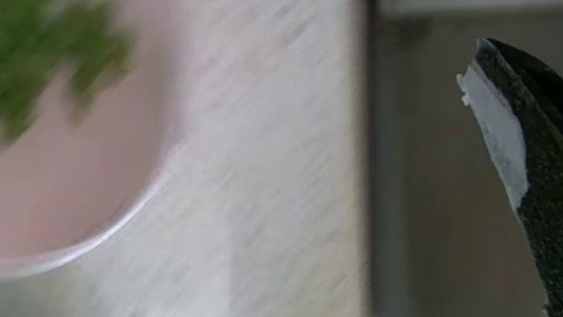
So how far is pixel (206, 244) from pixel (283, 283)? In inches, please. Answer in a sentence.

Between pixel (206, 244) and pixel (283, 283), the distance is 1.1 in.

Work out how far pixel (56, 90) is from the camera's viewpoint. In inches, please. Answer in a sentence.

Measured from the camera, pixel (56, 90) is 7.6 in away.

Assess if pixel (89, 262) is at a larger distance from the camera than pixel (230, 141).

yep

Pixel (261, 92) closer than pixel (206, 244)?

yep

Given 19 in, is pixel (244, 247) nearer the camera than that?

yep

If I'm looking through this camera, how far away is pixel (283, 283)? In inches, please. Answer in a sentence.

The camera sees pixel (283, 283) at a depth of 9.0 in.

